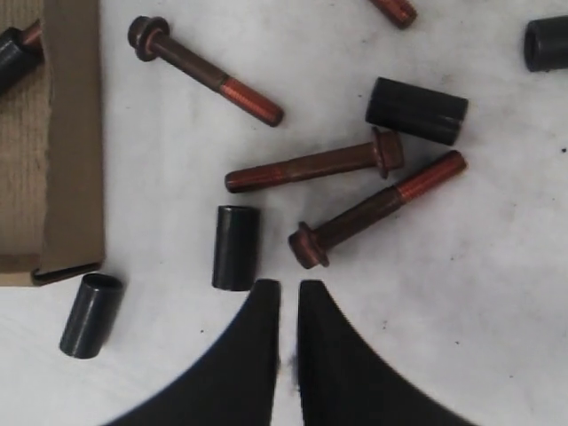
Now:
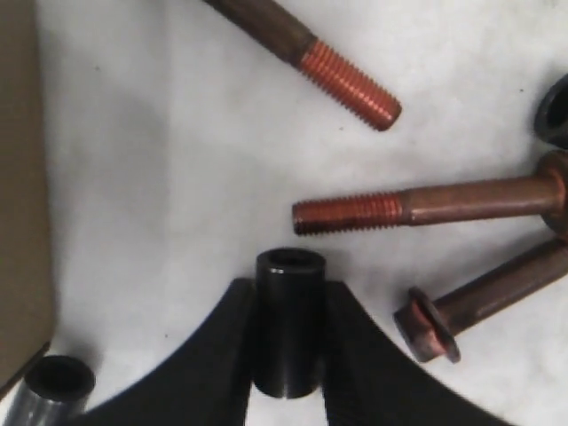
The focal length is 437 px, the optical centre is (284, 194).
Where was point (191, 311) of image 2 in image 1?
[176, 246]
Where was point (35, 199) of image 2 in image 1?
[95, 177]
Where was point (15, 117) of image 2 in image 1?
[86, 133]
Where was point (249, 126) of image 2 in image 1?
[204, 131]
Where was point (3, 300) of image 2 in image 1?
[73, 226]
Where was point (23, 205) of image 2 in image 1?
[88, 179]
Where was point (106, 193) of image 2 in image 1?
[131, 176]
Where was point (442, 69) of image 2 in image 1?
[309, 88]
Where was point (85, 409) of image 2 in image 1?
[119, 311]
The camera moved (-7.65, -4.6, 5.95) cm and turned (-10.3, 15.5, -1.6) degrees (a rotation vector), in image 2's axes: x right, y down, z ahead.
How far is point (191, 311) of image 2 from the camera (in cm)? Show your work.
In image 1: (176, 246)
Lens distortion: small
Corrected for the turn = (176, 246) rotated by (10.3, -15.5, 1.6) degrees = (38, 163)
Shift in x = 38 - 191 = -153 px
Pixels from centre = 38 - 284 = -246 px
Depth = (focal length * move right - pixels from centre * move ahead) / shift = (437 * (-7.65) - (-246) * 5.95) / (-153) = (-3343.05 - (-1463.7)) / (-153) = -1879.35 / (-153) = 12.3 cm
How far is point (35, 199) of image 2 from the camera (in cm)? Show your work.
In image 1: (95, 177)
Lens distortion: small
Corrected for the turn = (95, 177) rotated by (10.3, -15.5, 1.6) degrees = (-75, 77)
Shift in y = 77 - 199 = -122 px
Pixels from centre = 77 - 194 = -117 px
Depth = (focal length * move down - pixels from centre * move ahead) / shift = (437 * (-4.6) - (-117) * 5.95) / (-122) = (-2010.2 - (-696.15)) / (-122) = -1314.05 / (-122) = 10.8 cm
